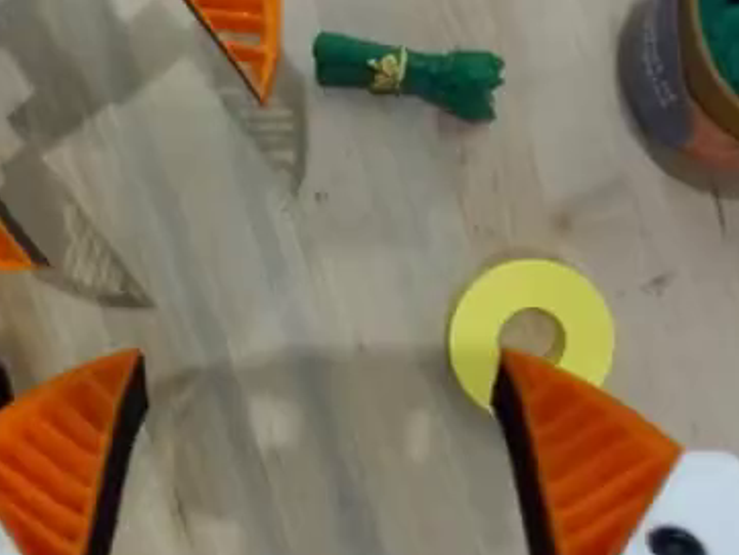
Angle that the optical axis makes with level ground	85°
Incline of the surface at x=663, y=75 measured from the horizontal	83°
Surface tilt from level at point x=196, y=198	0°
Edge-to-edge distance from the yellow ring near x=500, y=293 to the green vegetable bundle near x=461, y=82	75 mm
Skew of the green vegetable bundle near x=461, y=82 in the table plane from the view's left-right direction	4°
